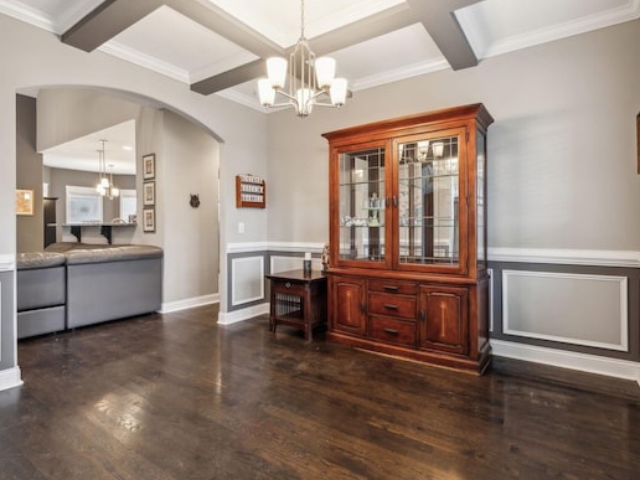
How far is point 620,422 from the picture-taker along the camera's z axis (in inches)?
86.4

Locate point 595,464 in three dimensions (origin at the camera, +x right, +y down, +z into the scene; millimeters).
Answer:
(1323, 1078, 1806)

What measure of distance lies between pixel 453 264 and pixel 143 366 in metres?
2.67

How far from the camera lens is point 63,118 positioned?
6.16m

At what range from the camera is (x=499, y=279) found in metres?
3.28

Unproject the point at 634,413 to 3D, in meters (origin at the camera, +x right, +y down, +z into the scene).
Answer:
(1.91, 1.06, 2.30)

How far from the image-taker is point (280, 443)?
194 centimetres

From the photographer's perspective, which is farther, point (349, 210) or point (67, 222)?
point (67, 222)

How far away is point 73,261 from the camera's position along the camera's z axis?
12.9 feet

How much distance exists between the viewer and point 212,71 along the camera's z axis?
3.61m

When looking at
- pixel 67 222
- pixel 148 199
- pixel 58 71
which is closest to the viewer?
pixel 58 71

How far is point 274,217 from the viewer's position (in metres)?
4.80

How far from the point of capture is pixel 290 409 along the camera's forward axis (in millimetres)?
2296

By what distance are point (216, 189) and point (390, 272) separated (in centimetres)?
349

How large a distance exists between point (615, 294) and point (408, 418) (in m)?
1.95

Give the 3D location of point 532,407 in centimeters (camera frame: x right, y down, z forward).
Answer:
(134, 106, 237)

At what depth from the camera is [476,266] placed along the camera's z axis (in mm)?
2929

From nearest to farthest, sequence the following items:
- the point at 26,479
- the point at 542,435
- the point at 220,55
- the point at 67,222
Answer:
the point at 26,479
the point at 542,435
the point at 220,55
the point at 67,222

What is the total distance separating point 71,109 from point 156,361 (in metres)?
5.21

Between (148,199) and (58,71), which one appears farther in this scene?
(148,199)

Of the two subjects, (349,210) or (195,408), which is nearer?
(195,408)

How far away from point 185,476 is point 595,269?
3145 millimetres

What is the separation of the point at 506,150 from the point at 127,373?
12.0 ft
